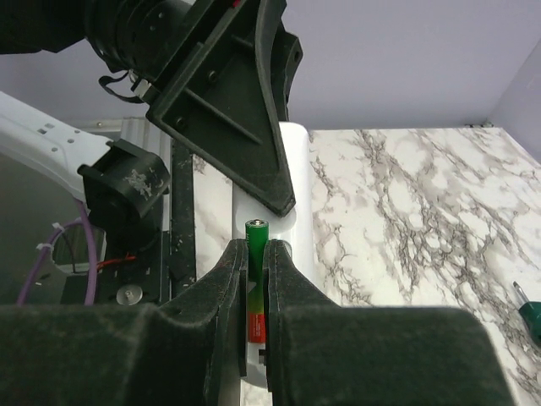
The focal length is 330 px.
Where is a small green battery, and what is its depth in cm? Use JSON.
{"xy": [256, 227], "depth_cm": 14.0}
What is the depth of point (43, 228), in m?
0.452
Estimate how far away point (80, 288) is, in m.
0.399
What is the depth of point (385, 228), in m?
0.519
